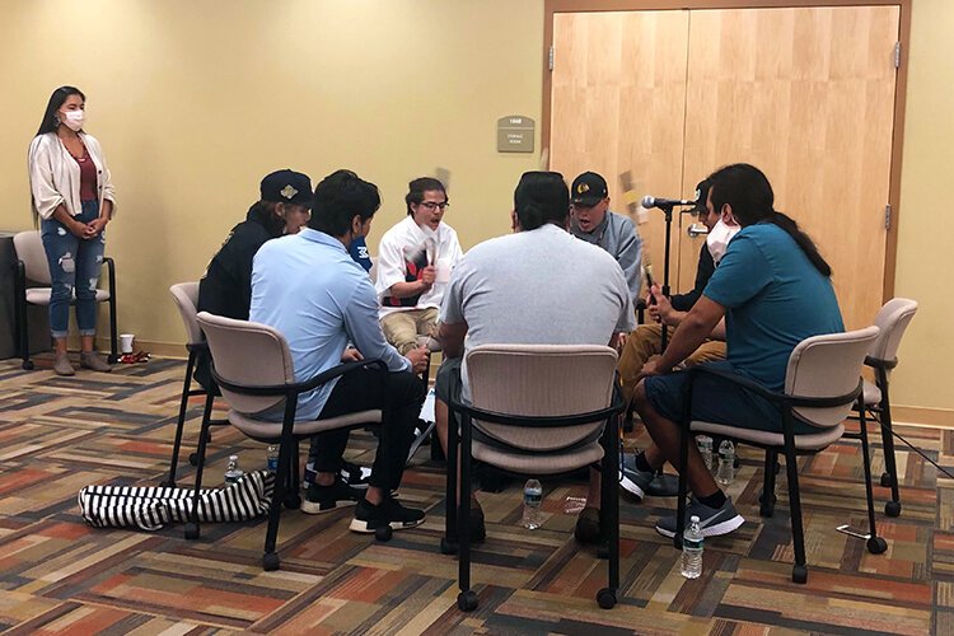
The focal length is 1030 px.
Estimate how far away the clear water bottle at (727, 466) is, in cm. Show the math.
Edges: (728, 440), (724, 486)
Physical size across the line of sight ≈ 19.1 cm
Size in pixels = √((728 − 724)² + (486 − 440)²) = 46 px
Depth = focal length × physical size ÷ size in pixels = 1030 × 19.1 ÷ 46 = 427.7 cm
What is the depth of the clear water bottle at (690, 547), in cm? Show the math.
Edges: (694, 515), (690, 579)
Physical size across the line of sight ≈ 20.4 cm
Size in pixels = √((694 − 690)² + (579 − 515)²) = 64 px
Depth = focal length × physical size ÷ size in pixels = 1030 × 20.4 ÷ 64 = 328.3 cm
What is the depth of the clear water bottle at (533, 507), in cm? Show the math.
Edges: (533, 478), (531, 530)
Physical size across the line of sight ≈ 18.7 cm
Size in pixels = √((533 − 531)² + (530 − 478)²) = 52 px
Depth = focal length × physical size ÷ size in pixels = 1030 × 18.7 ÷ 52 = 370.4 cm
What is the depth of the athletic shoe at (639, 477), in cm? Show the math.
Edges: (620, 462), (648, 490)
Physical size across the line of sight ≈ 15.6 cm
Size in pixels = √((648 − 620)² + (490 − 462)²) = 40 px
Depth = focal length × physical size ÷ size in pixels = 1030 × 15.6 ÷ 40 = 401.7 cm
